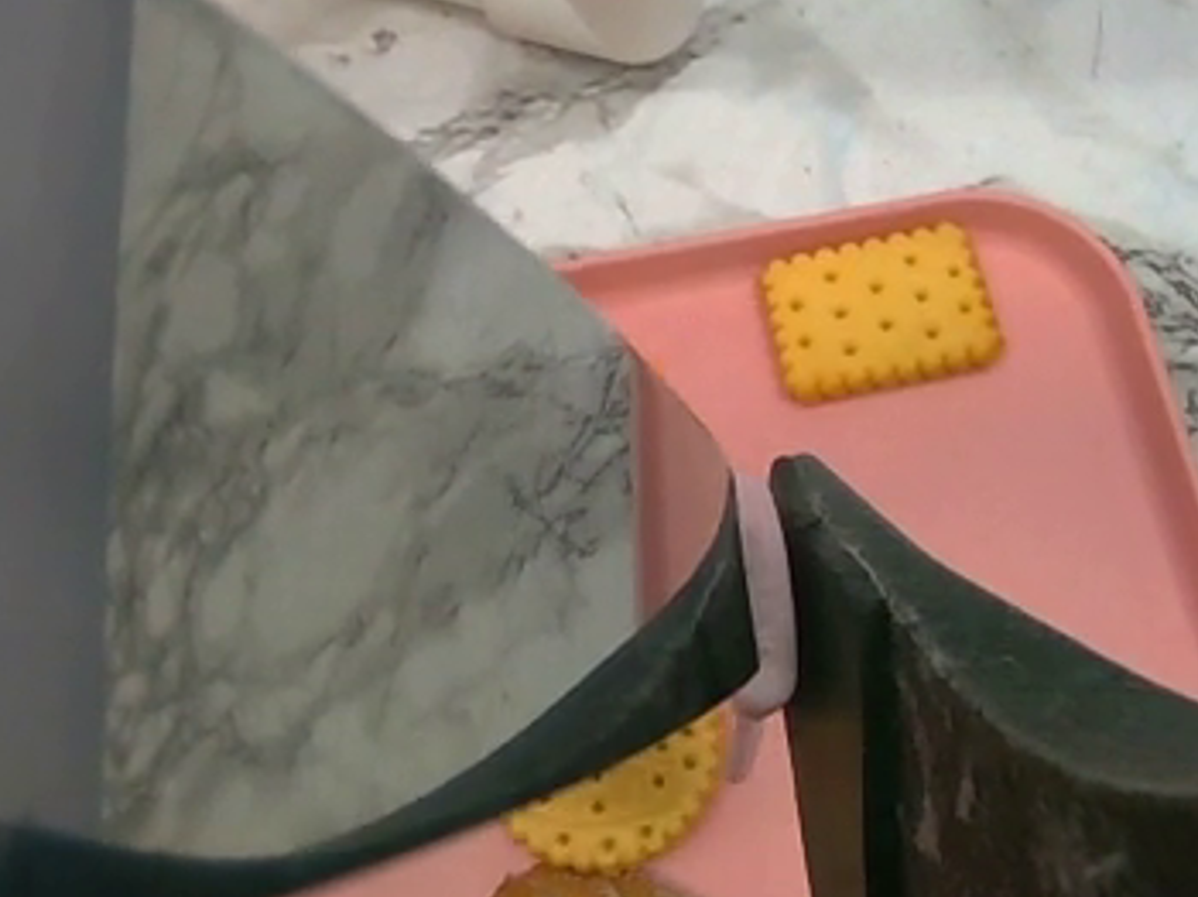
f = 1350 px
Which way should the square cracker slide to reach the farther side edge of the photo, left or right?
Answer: left
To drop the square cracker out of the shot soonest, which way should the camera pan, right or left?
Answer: left
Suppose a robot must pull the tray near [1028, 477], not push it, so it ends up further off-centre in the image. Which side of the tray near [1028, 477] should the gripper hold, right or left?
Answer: right
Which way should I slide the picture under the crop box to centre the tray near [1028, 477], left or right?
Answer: left
